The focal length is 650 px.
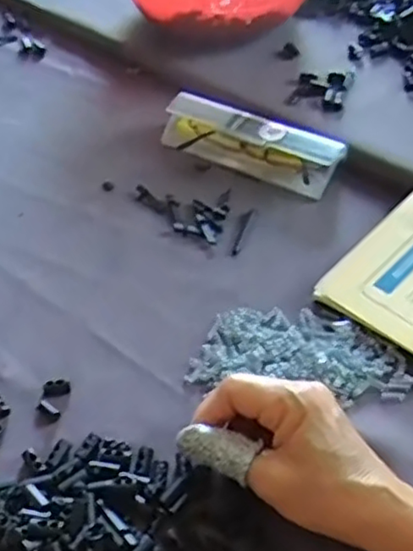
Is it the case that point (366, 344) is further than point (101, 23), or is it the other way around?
point (101, 23)

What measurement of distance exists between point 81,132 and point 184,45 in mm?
145

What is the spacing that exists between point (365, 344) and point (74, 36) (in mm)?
500

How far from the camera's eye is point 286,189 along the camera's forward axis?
21.97 inches

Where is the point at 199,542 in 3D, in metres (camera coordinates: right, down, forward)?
(-0.004, 0.144, 0.342)

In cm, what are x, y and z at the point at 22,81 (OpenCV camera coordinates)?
(-19.2, -20.1, 67.3)

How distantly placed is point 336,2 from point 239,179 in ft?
0.935

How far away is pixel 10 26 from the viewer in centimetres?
74.6

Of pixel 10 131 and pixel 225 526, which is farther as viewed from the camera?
pixel 10 131

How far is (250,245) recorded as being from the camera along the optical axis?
1.661ft

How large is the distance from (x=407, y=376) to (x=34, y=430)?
9.36 inches

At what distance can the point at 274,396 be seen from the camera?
1.099 ft

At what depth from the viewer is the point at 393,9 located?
71.5 cm

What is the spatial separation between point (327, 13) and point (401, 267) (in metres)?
0.373

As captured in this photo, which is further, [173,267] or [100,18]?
[100,18]

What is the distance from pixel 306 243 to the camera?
1.702 feet

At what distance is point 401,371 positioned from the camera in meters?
0.424

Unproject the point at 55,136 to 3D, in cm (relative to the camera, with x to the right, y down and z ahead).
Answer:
(-14.2, -13.0, 60.7)

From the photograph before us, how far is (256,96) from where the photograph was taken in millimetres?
631

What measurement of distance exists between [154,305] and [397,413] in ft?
0.576

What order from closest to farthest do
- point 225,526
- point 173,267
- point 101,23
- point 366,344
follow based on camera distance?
point 225,526
point 366,344
point 173,267
point 101,23

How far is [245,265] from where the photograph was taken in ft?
1.619

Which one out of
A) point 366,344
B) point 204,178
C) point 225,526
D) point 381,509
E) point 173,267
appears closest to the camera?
point 381,509
